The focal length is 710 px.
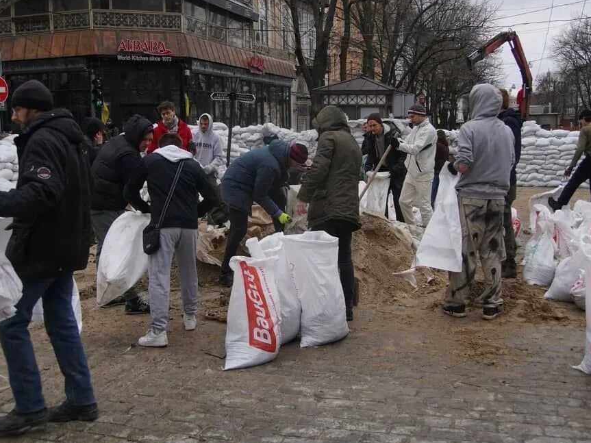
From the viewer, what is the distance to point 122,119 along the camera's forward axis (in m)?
26.0

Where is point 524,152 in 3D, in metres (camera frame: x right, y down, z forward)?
(6.14, -1.86, 19.01)

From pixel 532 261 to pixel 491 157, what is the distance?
159cm

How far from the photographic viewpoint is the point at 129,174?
5.45 m

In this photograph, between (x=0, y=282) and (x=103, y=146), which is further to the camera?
(x=103, y=146)

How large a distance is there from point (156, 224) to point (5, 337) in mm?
1568

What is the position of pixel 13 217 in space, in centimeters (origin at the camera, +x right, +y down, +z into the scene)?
(-133, -2, 331)

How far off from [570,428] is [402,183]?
6.06 metres

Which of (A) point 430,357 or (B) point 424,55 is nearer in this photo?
(A) point 430,357

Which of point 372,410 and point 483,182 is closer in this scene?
point 372,410

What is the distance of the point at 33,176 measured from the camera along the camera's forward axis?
3.24 m

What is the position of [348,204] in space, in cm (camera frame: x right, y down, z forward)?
(39, -13, 519)

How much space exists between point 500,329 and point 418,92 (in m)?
44.5

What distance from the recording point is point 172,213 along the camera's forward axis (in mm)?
4825

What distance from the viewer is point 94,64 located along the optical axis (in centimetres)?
2550

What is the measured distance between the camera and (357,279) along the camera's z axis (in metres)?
6.21

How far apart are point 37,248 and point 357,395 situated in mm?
1862

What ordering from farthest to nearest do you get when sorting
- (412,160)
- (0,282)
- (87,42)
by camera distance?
(87,42)
(412,160)
(0,282)

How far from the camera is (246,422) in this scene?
141 inches

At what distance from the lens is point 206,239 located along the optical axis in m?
6.89

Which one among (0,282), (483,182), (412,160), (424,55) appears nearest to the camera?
(0,282)

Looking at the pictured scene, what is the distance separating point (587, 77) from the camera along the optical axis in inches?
2049

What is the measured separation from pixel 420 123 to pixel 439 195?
312 centimetres
